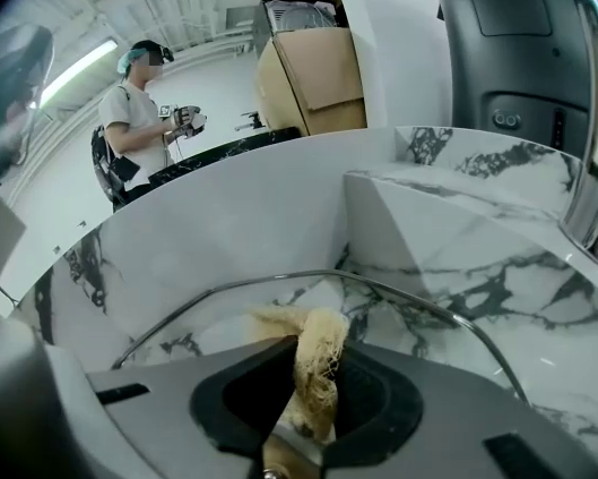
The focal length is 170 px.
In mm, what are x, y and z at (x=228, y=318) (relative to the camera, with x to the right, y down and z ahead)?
(-88, 97, 191)

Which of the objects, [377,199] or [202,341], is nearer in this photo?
[377,199]

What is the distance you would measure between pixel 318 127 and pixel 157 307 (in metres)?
0.579

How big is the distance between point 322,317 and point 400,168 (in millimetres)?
158

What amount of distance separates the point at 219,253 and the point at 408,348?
0.201m

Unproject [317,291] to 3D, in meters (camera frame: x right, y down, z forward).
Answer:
(0.023, 0.066, 0.209)

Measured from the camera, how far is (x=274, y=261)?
184 mm

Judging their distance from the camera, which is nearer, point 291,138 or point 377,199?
point 377,199

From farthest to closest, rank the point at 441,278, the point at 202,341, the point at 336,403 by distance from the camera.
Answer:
the point at 202,341, the point at 441,278, the point at 336,403

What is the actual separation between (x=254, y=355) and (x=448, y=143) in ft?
0.724

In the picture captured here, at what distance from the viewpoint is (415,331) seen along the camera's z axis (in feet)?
0.438

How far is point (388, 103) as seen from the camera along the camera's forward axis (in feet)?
1.272

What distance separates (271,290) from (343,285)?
90 mm

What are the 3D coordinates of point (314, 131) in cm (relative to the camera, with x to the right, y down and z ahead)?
(4.7, -33.7, 49.3)

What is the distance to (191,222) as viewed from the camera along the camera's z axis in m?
0.136

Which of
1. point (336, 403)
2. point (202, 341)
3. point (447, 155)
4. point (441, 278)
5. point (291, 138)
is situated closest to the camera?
point (336, 403)

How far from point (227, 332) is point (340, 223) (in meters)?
0.184

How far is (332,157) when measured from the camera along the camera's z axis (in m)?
0.157

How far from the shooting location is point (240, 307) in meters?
0.195

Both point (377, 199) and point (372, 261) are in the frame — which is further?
point (372, 261)

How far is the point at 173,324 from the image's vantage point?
17.0cm

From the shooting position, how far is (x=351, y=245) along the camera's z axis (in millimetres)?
211

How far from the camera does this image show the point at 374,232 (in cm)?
15.6
